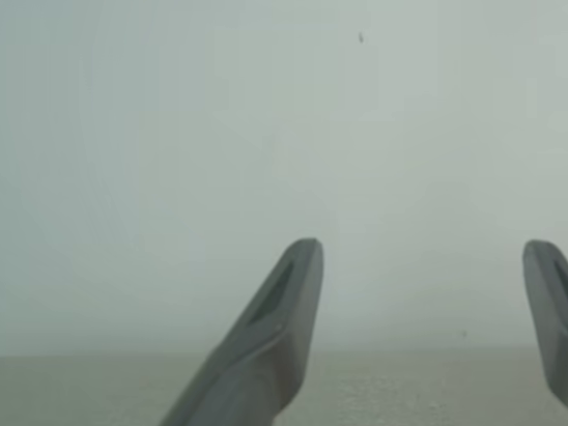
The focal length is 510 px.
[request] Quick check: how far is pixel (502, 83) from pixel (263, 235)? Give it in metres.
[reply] 0.300
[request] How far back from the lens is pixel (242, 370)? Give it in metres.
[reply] 0.079
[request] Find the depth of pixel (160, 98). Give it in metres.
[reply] 0.517
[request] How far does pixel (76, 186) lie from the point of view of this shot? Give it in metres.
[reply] 0.545
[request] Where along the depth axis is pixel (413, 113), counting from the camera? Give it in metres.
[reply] 0.512
